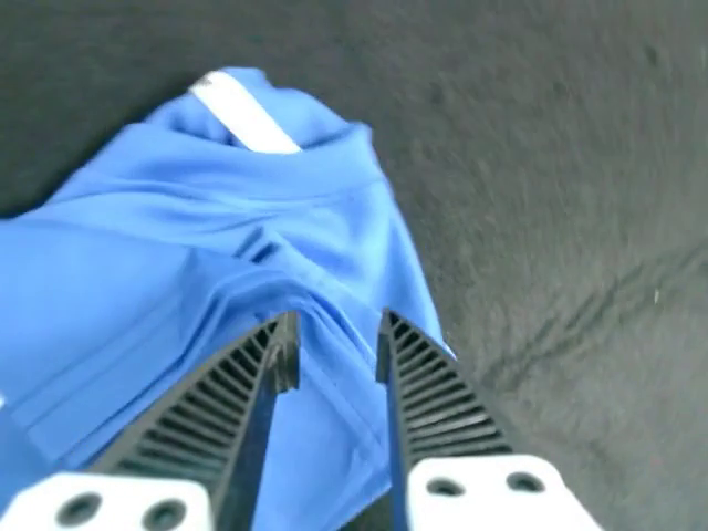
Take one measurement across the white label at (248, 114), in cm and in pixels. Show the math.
Real size ≈ 1.5 cm
Endpoints: (231, 132), (260, 103)
Size in pixels = √((260 − 231)² + (132 − 103)²) = 41 px
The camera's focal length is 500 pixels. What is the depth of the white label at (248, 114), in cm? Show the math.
Depth = focal length × real size ÷ size in pixels = 500 × 1.5 ÷ 41 = 18.3 cm
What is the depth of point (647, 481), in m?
0.157
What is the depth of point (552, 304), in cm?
17.0
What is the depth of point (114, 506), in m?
0.068
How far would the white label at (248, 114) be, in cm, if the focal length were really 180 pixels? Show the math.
Depth = focal length × real size ÷ size in pixels = 180 × 1.5 ÷ 41 = 6.6 cm
